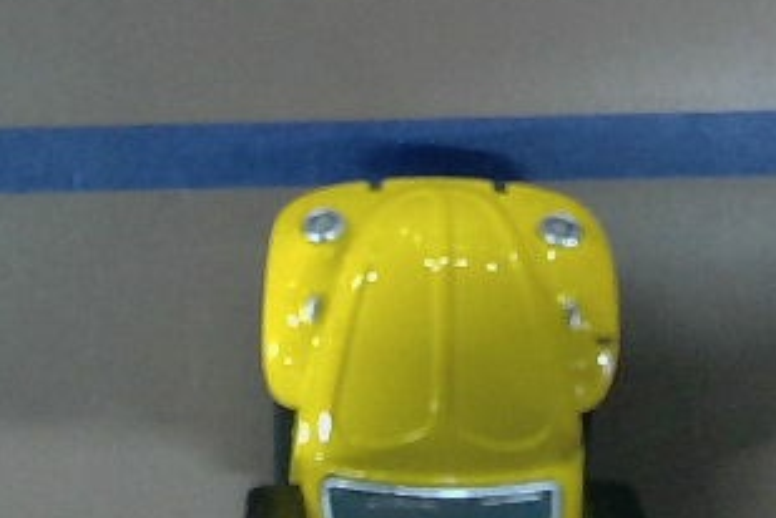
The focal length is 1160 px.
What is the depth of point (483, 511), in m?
0.142
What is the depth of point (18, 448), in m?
0.189
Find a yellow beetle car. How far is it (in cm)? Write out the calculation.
Location: (440, 310)
Endpoints: (292, 452), (581, 452)
Span in pixels = 581 - 292 = 289 px
Physical span ≈ 3.7 cm
Depth = focal length · physical span / span in pixels = 1160 · 3.7 / 289 = 14.9 cm
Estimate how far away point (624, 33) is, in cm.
18.0
